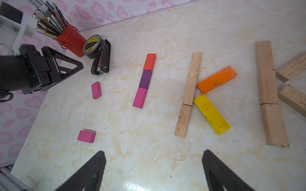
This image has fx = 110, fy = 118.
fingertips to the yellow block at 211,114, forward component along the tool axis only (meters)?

0.144 meters

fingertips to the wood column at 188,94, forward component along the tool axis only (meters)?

0.193 meters

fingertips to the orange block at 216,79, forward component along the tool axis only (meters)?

0.198 meters

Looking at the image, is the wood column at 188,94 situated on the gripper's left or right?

right

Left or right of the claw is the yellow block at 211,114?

right

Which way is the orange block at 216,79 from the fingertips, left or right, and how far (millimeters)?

right: 163 millimeters

